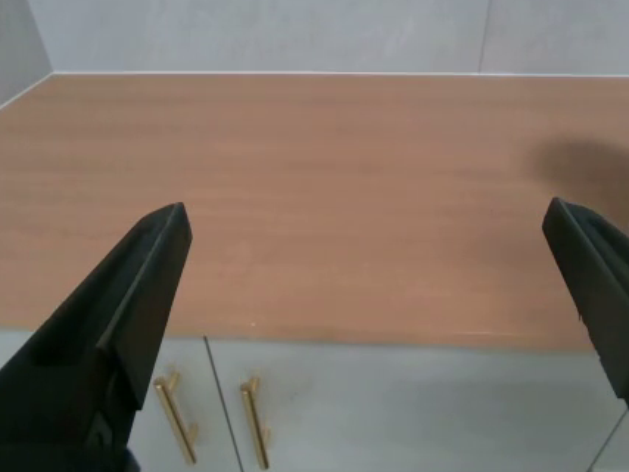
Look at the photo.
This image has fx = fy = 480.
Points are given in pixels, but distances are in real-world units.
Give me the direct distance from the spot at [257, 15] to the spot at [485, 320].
roughly 68.6 cm

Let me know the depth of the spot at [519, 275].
About 41.9 cm.

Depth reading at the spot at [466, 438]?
Roughly 50.3 cm.

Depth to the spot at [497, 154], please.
Maybe 61.8 cm.

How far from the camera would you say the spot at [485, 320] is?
Its depth is about 37.6 cm.

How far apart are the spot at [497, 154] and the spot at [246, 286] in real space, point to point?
Roughly 39.3 cm.

